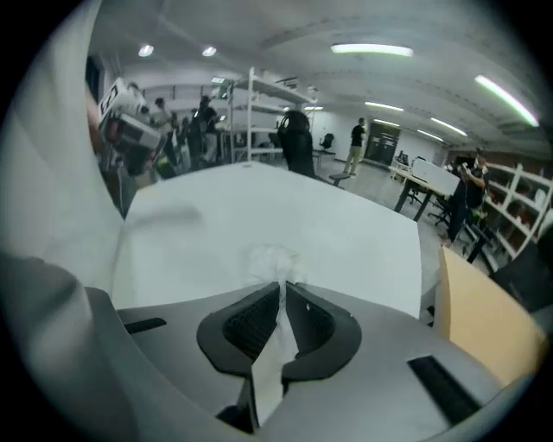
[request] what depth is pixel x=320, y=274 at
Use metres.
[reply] Pixel x=320, y=274 sits about 0.163 metres away.
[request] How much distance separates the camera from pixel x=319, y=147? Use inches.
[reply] 235.1 inches, roughly.
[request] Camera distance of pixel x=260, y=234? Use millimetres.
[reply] About 222 millimetres.
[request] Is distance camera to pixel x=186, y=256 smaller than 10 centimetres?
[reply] no
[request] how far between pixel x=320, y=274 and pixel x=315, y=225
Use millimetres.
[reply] I get 107 millimetres.
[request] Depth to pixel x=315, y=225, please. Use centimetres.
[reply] Depth: 25.0 centimetres.
